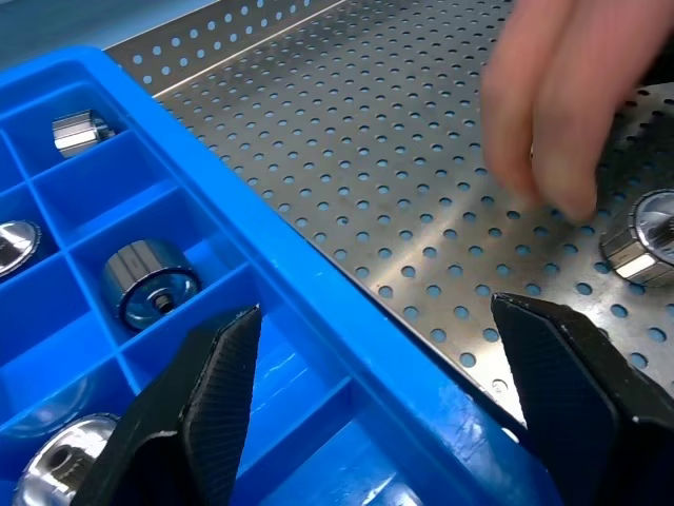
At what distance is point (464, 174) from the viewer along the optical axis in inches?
8.89

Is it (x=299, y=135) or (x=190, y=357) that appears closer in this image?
(x=190, y=357)

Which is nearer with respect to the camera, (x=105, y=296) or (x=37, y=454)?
(x=37, y=454)

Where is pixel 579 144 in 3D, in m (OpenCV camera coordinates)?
(0.074, -0.033, 0.125)

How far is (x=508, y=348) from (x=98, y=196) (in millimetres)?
205

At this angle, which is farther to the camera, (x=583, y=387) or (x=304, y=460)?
(x=304, y=460)

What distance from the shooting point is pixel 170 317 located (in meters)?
0.138

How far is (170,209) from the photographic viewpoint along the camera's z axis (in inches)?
7.12

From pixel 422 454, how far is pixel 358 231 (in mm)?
122

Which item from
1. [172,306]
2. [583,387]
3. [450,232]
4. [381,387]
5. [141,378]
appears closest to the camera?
[583,387]

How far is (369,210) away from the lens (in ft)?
0.711

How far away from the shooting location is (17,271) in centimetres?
17.4

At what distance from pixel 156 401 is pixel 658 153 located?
266 millimetres

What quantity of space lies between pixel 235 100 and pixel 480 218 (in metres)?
0.191

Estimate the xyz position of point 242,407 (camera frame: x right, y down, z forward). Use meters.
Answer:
(-0.021, 0.034, 0.091)

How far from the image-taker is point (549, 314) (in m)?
0.084

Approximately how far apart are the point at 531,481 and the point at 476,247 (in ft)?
0.410

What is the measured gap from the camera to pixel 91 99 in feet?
0.748

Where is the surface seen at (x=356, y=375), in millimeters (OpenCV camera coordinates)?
(5, 34, 116)

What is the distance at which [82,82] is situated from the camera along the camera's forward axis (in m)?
0.223

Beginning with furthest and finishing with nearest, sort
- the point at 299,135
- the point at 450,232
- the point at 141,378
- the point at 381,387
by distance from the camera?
the point at 299,135 → the point at 450,232 → the point at 141,378 → the point at 381,387

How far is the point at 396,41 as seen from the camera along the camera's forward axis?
0.320 metres

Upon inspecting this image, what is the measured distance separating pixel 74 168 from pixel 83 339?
0.083m
